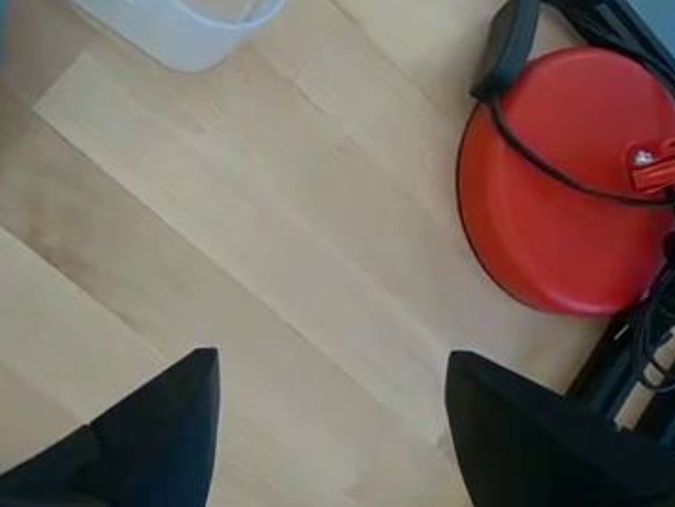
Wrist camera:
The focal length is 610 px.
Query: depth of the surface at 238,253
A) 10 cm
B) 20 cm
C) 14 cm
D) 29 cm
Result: D
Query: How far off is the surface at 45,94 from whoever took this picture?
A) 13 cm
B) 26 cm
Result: B
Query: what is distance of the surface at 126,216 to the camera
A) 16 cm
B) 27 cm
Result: B
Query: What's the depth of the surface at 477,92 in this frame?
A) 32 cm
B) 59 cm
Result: A
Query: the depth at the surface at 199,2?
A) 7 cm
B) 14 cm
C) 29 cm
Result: C
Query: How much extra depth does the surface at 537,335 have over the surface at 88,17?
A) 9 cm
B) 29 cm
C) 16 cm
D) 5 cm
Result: A
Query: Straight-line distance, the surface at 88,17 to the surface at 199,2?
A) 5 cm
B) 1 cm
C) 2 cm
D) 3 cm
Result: A
